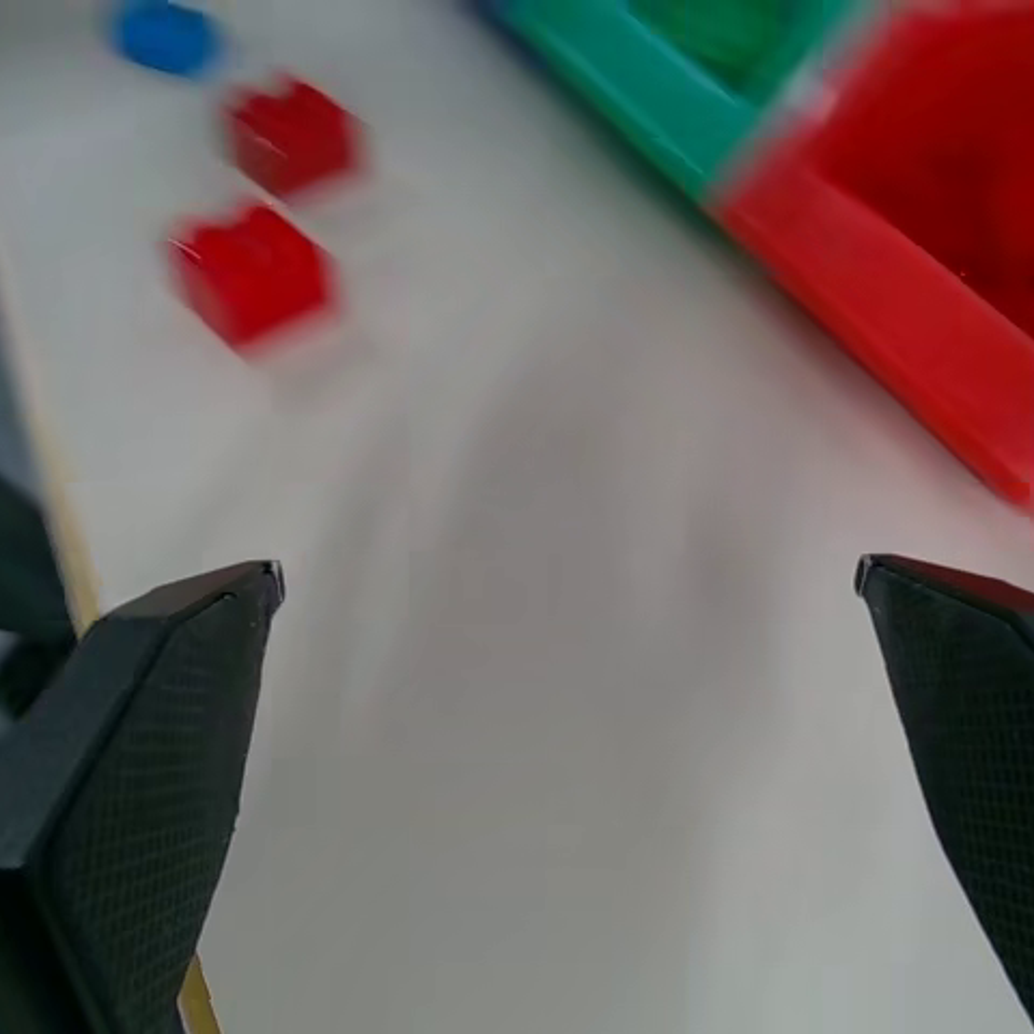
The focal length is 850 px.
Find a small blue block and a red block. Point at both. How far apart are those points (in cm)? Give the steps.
Small blue block: at (166, 37), depth ≈ 29.1 cm
Red block: at (291, 138), depth ≈ 25.5 cm
Difference across the image ≈ 7.5 cm
Depth difference = 29.1 - 25.5 = 3.6 cm
Total distance = √(difference across the image² + depth difference²) = √(7.5² + 3.6²) = 8.3 cm
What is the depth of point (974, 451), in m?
0.210
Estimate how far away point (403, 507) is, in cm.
21.3
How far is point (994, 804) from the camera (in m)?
0.075
